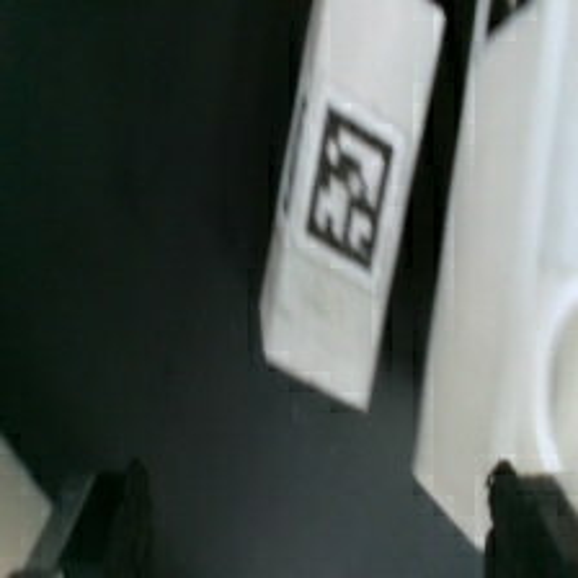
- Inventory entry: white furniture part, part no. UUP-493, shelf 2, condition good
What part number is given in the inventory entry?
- UUP-493
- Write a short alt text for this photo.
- White parts on a dark surface, seen from a gripper's camera.
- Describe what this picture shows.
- A white bar-shaped piece with a square black-and-white marker lies on a dark surface beside a larger white part with a rounded opening, with dark gripper tips at the bottom edge.
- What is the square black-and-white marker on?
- A long white block-like piece
- Report the depth value at the spot at (184, 215).
- about 13.4 cm
- Is it more than 11 cm from the camera to the spot at (429, 277)? True or false?
- true
